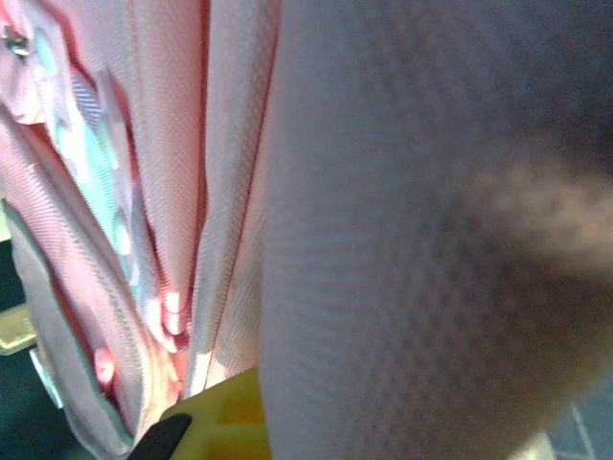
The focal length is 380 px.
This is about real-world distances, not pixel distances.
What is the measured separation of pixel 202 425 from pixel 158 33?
0.269 ft

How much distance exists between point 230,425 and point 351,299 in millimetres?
29

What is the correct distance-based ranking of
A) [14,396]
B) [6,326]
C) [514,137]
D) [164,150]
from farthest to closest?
[14,396] → [6,326] → [164,150] → [514,137]

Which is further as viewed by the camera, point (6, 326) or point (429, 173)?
point (6, 326)

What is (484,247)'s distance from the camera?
0.155 feet

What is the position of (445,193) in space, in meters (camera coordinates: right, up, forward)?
(0.018, 0.005, 0.048)

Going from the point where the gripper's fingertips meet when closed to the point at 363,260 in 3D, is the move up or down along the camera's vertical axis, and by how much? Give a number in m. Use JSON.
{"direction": "up", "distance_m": 0.031}

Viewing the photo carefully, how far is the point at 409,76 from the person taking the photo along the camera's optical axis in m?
0.049

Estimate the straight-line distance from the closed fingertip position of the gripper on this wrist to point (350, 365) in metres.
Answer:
0.039

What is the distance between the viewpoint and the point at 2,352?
407 millimetres

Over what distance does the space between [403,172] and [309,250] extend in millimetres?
19

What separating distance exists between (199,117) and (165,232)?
0.036 metres

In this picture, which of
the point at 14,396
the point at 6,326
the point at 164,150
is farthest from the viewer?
the point at 14,396

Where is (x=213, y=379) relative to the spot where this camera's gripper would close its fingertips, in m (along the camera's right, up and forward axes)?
(-0.031, -0.011, 0.023)

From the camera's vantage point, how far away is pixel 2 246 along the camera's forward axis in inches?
22.85

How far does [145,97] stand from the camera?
0.093 metres

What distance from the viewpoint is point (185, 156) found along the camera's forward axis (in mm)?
98

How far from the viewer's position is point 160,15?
0.270 ft

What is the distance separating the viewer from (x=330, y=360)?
59 millimetres

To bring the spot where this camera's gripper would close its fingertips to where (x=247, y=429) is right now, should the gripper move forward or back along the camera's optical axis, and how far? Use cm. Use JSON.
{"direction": "back", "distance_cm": 3.4}

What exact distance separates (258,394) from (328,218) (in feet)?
0.122

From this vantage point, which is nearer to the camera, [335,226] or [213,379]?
[335,226]

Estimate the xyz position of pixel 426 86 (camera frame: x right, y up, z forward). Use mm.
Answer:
(16, 19, 49)

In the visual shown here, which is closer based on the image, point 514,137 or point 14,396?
point 514,137

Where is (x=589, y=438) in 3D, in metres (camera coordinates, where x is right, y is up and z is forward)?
(0.069, -0.050, 0.091)

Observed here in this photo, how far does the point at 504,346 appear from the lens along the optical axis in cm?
4.8
